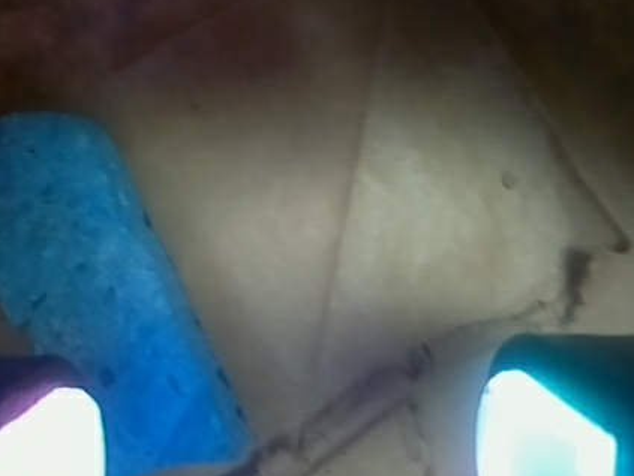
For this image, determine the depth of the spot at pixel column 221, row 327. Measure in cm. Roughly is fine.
10 cm
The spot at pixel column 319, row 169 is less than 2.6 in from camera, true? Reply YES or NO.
NO
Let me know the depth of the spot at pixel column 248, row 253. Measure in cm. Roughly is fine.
10 cm
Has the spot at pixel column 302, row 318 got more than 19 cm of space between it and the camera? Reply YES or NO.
NO
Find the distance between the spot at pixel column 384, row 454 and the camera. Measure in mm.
106 mm
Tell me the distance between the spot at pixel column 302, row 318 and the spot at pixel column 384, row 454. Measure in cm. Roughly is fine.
3 cm
